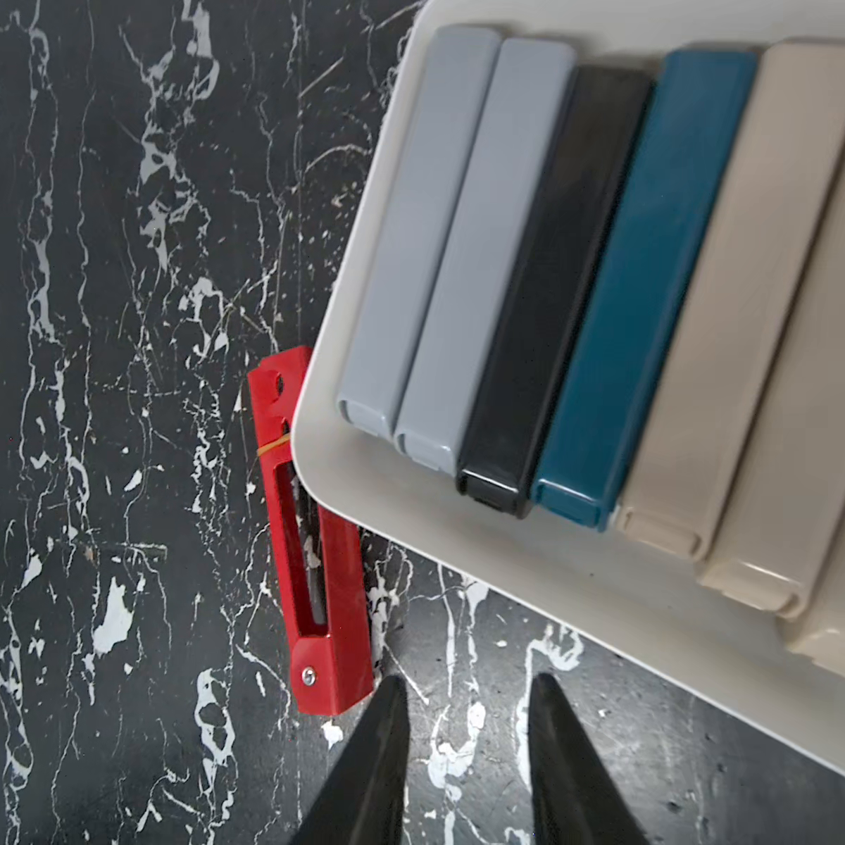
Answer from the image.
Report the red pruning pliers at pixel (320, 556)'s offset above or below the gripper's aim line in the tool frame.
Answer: 5.0 cm down
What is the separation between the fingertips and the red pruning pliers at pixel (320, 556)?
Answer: 12.7 cm
